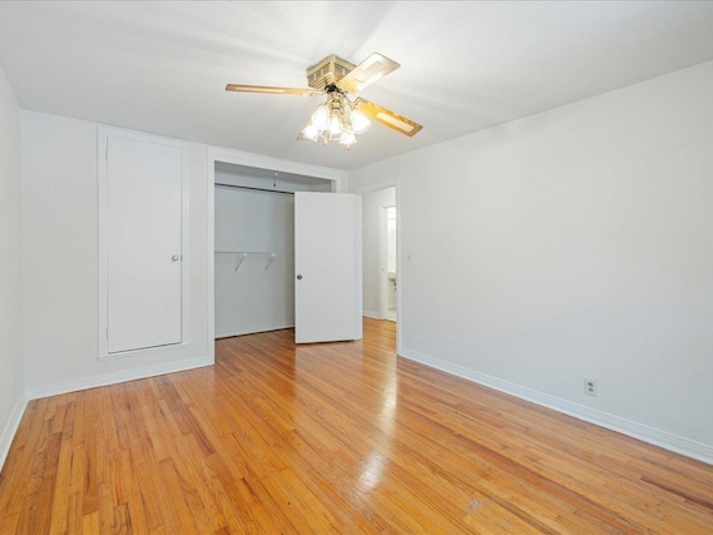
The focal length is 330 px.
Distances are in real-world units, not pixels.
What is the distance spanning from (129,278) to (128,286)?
0.07m

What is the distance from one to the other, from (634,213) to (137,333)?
172 inches

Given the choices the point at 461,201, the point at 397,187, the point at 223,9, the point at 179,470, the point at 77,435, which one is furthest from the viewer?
the point at 397,187

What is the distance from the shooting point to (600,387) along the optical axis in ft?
7.96

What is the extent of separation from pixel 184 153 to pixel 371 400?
3.12 m

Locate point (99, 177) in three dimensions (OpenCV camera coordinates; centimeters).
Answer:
(-237, -83, 313)

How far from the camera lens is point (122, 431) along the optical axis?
2355mm

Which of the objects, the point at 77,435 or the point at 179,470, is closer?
the point at 179,470

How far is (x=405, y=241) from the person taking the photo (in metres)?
4.00

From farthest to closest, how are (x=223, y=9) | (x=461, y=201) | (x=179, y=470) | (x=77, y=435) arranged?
(x=461, y=201)
(x=77, y=435)
(x=179, y=470)
(x=223, y=9)

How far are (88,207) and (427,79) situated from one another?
3.14 meters

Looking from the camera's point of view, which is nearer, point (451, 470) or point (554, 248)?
point (451, 470)

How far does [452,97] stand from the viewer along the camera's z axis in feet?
8.20

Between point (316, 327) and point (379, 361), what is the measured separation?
3.80ft

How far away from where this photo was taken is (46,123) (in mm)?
2912

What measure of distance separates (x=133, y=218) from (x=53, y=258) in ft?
2.30

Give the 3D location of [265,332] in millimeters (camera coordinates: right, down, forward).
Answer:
(-1456, 1047, 5354)

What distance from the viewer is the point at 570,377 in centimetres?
259

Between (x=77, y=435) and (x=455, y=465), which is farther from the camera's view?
(x=77, y=435)

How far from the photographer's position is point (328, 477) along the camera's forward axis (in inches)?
72.9

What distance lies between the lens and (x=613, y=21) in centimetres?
167

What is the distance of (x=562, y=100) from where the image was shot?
2515 millimetres

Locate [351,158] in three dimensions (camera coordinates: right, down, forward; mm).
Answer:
(-56, -1377, 4206)
